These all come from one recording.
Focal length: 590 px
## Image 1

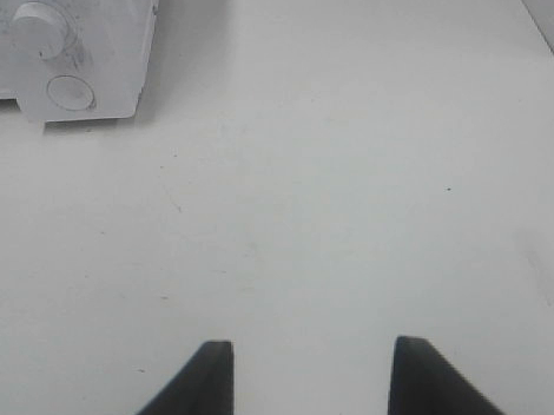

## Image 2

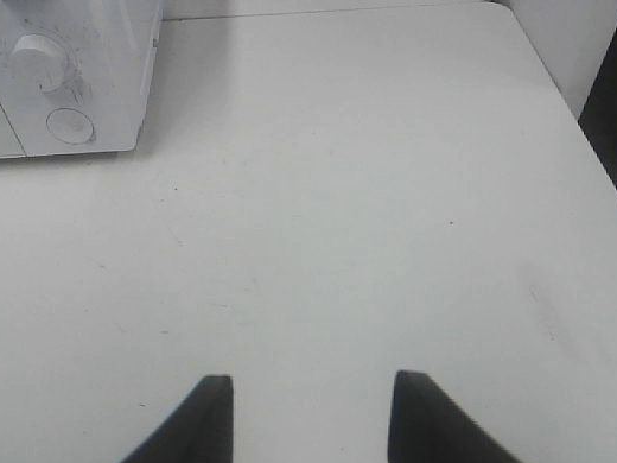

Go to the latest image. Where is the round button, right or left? left
